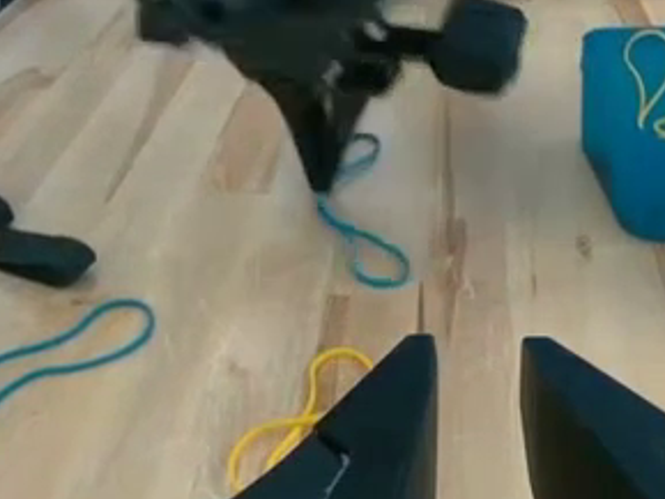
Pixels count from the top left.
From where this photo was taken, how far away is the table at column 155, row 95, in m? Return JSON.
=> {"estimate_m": 0.529}
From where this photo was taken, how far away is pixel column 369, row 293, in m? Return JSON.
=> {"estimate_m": 0.361}
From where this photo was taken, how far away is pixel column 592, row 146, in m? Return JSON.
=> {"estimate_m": 0.422}
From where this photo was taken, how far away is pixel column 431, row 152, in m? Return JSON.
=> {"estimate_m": 0.453}
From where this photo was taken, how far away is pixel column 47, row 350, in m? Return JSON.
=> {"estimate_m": 0.348}
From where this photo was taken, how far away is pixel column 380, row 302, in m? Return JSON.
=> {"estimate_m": 0.355}
